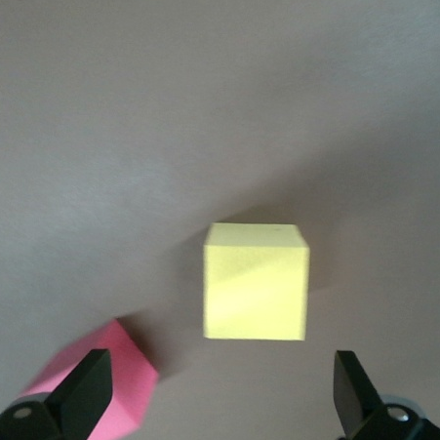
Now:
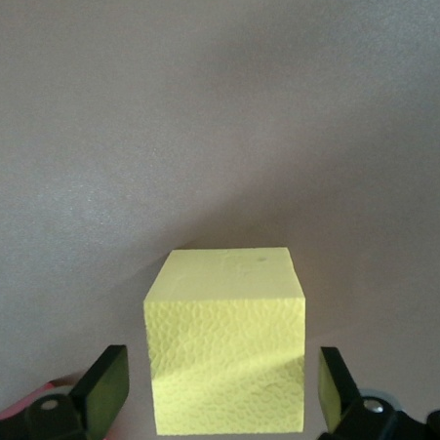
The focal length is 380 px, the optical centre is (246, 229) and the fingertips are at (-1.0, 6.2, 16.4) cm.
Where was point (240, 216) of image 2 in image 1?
[263, 200]
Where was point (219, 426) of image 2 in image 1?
[248, 333]
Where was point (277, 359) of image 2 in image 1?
[287, 287]
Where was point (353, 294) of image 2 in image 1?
[341, 260]
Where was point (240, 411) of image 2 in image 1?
[262, 322]
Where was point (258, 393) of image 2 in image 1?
[273, 310]
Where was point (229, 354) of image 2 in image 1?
[256, 283]
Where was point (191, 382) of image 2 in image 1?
[231, 301]
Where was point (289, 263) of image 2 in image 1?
[297, 232]
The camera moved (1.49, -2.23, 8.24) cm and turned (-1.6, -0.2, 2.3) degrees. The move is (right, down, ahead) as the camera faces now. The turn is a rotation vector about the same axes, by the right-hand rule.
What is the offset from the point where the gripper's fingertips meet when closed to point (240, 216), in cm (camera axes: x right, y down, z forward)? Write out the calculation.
Match in image 1: (263, 200)
Lens distortion: small
With the camera's turn undone = (263, 200) rotated by (1.6, 0.2, -2.3) degrees = (263, 189)
Disparity in y = 189 − 216 = -27 px
Pixels from centre = 189 − 229 = -40 px
Depth = (focal length × move down − pixels from centre × move ahead) / disparity = (380 × (-2.23) − (-40) × 8.24) / (-27) = (-847.4 − (-329.6)) / (-27) = -517.8 / (-27) = 19.2 cm
Right of the camera = (x − centre x) × depth / focal length = (240 − 246) × 19.2 / 380 = -0.3 cm
Down from the camera = (y − centre y) × depth / focal length = (216 − 229) × 19.2 / 380 = -0.7 cm
From the fingertips = (right, down, depth) − fingertips = (-0.3, -0.7, 19.2) − (-1.0, 6.2, 16.4) = (0.7, -6.9, 2.8) cm
Would the fingertips close on that exact spot? no
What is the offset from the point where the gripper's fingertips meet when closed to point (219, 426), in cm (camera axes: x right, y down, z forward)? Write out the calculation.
Match in image 1: (248, 333)
Lens distortion: small
With the camera's turn undone = (248, 333) rotated by (1.6, 0.2, -2.3) degrees = (253, 321)
Disparity in y = 321 − 426 = -105 px
Pixels from centre = 321 − 229 = 92 px
Depth = (focal length × move down − pixels from centre × move ahead) / disparity = (380 × (-2.23) − 92 × 8.24) / (-105) = (-847.4 − 758.08) / (-105) = -1605.48 / (-105) = 15.3 cm
Right of the camera = (x − centre x) × depth / focal length = (219 − 246) × 15.3 / 380 = -1.1 cm
Down from the camera = (y − centre y) × depth / focal length = (426 − 229) × 15.3 / 380 = 7.9 cm
From the fingertips = (right, down, depth) − fingertips = (-1.1, 7.9, 15.3) − (-1.0, 6.2, 16.4) = (-0.1, 1.7, -1.1) cm
Would the fingertips close on that exact spot? maybe
